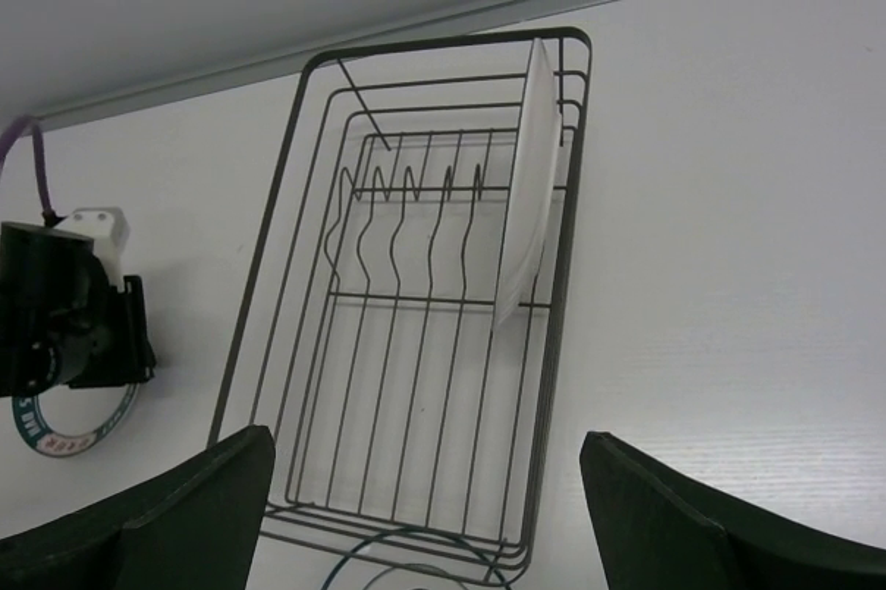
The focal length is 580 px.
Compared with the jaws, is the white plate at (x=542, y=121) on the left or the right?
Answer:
right
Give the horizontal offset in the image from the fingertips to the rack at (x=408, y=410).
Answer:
1.7 centimeters to the left
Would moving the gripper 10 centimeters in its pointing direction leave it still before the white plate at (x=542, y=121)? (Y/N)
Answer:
Y
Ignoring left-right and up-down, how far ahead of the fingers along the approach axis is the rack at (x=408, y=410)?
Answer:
22.0 centimeters
